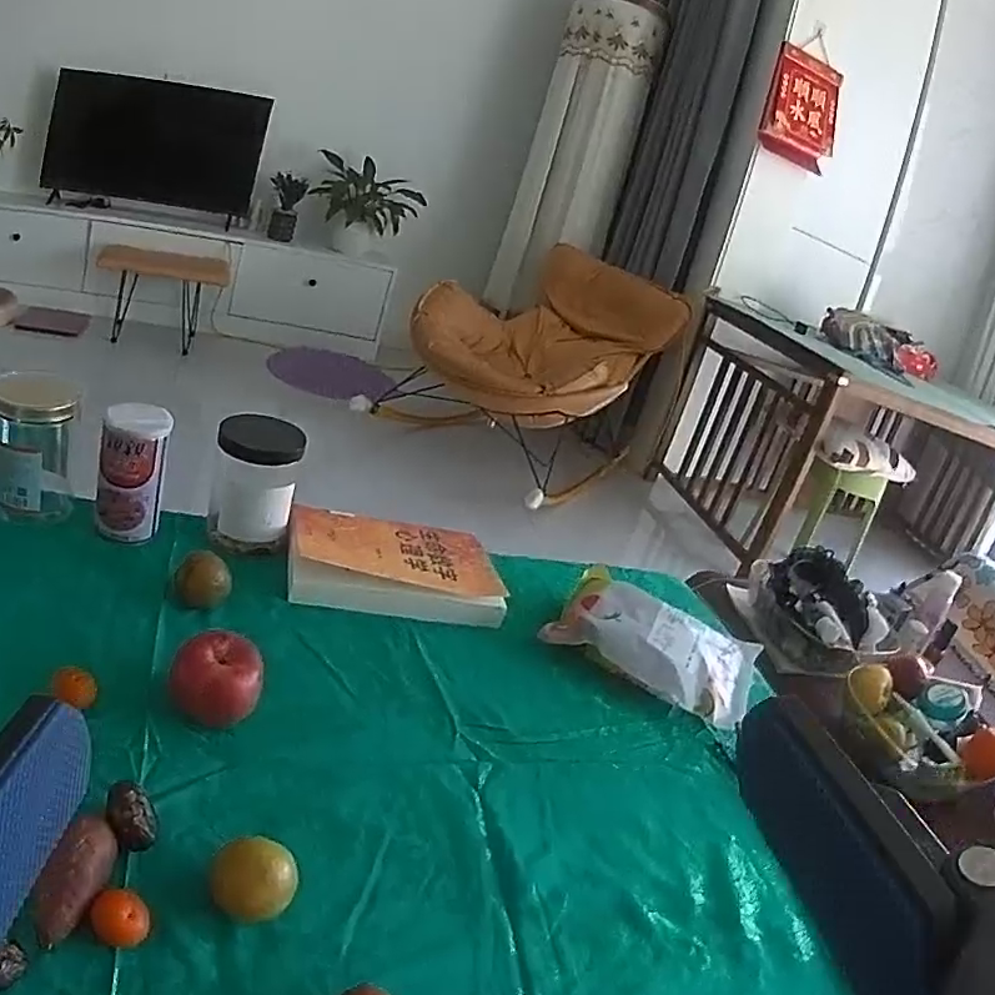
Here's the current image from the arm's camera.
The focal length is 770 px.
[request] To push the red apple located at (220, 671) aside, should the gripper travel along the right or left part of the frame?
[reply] left
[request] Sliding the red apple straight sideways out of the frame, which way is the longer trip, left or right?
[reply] right
